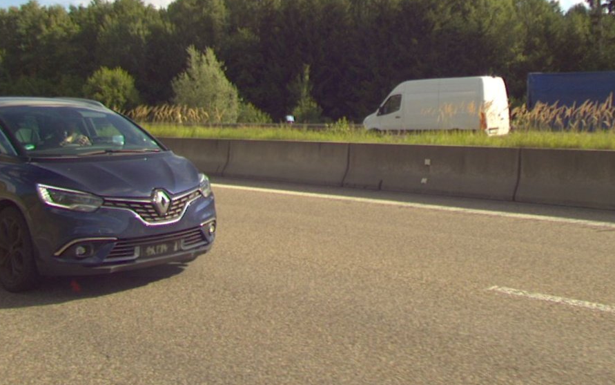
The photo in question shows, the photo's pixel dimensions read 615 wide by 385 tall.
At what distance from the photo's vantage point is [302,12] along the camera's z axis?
249 ft

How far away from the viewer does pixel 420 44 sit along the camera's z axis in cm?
6591

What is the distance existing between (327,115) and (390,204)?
65642 millimetres

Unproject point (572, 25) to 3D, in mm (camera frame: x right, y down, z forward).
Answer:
(25705, -15622, 64342)

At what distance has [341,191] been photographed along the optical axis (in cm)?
1260

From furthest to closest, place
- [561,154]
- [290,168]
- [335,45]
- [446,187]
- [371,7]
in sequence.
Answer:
1. [335,45]
2. [371,7]
3. [290,168]
4. [446,187]
5. [561,154]

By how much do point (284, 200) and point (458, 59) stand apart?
55.1 metres

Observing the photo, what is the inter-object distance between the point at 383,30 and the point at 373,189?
188 ft

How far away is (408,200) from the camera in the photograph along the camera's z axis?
11256 mm

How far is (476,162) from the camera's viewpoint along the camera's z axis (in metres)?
11.2

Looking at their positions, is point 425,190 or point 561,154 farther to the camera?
point 425,190

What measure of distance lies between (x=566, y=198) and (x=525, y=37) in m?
58.2

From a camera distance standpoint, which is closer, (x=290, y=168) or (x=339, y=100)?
(x=290, y=168)

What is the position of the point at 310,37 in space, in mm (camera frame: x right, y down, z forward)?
(371, -16373, 73776)

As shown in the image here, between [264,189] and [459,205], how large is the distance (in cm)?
424

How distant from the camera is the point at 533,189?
10.5 meters

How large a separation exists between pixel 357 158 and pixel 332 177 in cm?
65

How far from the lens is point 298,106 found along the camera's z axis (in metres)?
73.8

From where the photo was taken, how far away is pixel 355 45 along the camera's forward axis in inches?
2854

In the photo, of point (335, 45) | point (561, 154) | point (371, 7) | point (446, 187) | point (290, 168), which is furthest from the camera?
point (335, 45)

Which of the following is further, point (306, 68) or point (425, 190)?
point (306, 68)

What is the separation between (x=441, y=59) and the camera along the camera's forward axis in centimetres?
6395

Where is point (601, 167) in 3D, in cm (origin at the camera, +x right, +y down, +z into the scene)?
(427, -35, 985)
